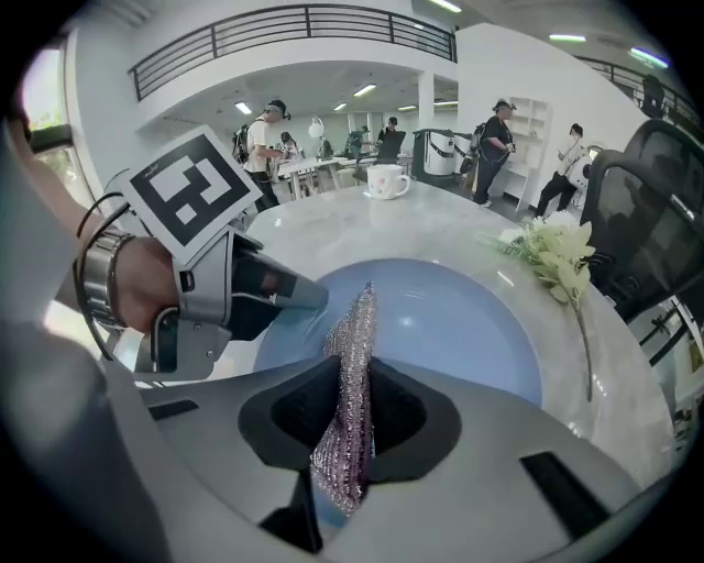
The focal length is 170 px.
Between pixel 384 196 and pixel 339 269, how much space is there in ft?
1.146

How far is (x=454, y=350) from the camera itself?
0.479 feet

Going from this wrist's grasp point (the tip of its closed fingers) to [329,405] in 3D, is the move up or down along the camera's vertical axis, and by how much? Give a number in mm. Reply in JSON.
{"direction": "down", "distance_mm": 23}

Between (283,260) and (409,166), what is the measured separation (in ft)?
12.586

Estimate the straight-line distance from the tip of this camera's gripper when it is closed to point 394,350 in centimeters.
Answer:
7.2

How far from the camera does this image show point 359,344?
99mm

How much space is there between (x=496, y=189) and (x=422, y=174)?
1.426 meters

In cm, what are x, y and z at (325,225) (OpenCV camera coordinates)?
(-6.8, -11.6, 37.7)

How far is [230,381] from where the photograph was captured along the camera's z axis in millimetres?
55

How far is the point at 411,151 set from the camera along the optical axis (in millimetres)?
2864

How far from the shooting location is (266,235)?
0.380 m

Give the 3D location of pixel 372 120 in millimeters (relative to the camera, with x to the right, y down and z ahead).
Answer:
(427, -3662, 3078)

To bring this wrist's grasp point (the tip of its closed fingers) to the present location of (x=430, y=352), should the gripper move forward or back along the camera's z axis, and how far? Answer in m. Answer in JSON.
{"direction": "forward", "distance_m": 0.043}

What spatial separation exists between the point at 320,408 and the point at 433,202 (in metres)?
0.512

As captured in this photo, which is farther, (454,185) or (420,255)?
(454,185)

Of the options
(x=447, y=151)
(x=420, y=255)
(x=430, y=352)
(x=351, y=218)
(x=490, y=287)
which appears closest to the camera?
(x=430, y=352)

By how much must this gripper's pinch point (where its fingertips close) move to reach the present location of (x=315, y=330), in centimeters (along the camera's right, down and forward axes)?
(-3.6, 0.8, 7.0)

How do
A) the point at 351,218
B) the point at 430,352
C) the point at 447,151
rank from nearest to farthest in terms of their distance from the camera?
the point at 430,352 → the point at 351,218 → the point at 447,151

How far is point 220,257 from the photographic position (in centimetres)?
8.0

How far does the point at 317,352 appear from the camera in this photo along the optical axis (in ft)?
0.527

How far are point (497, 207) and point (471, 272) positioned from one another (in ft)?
10.018

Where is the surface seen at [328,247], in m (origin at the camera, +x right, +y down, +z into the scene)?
(-0.048, -0.052, 0.307)

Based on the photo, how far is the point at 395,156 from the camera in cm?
182.7

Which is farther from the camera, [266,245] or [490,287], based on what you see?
[266,245]

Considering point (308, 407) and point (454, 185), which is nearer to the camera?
point (308, 407)

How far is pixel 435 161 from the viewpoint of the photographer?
8.357ft

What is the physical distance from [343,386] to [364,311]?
51mm
